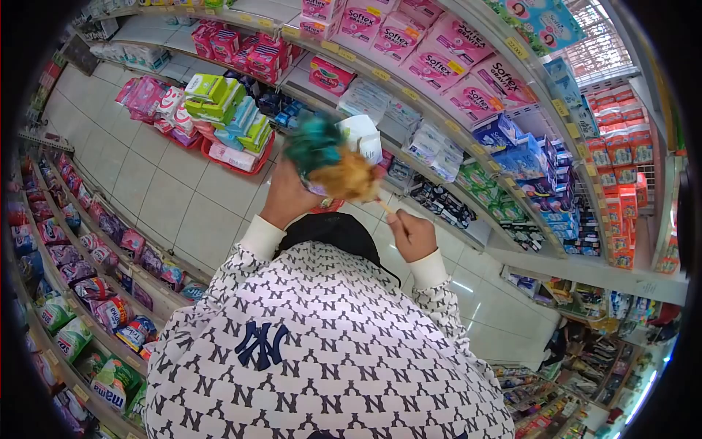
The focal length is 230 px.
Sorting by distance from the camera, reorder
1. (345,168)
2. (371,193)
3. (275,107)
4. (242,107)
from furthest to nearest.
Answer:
(275,107), (242,107), (371,193), (345,168)

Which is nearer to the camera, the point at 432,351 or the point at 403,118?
the point at 432,351

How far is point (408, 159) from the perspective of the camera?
3.039ft

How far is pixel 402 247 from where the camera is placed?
1.235 feet

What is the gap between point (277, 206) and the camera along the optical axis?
33.9cm

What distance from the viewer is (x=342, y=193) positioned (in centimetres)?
31.2

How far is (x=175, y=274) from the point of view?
88.6 centimetres

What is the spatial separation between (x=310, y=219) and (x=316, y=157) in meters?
0.24

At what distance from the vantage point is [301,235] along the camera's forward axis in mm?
483

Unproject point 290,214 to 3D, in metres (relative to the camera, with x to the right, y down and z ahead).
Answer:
(-0.094, -0.012, 0.347)

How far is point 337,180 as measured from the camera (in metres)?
0.30

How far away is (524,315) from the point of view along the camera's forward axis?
1751 mm

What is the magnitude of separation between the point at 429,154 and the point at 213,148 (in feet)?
3.29

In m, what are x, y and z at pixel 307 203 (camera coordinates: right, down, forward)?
(-0.066, -0.029, 0.343)

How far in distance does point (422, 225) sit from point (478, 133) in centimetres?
44.6

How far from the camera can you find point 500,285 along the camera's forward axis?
168.3 centimetres

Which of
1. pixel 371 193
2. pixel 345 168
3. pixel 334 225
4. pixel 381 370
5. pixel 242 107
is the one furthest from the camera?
pixel 242 107

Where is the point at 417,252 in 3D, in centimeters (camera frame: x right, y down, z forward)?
(11.5, 5.2, 37.4)

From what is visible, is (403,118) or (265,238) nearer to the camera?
(265,238)

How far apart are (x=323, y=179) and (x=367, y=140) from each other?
0.10m

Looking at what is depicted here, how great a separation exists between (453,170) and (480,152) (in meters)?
0.26

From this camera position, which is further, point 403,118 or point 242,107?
point 403,118

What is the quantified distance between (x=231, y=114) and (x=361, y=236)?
668 mm
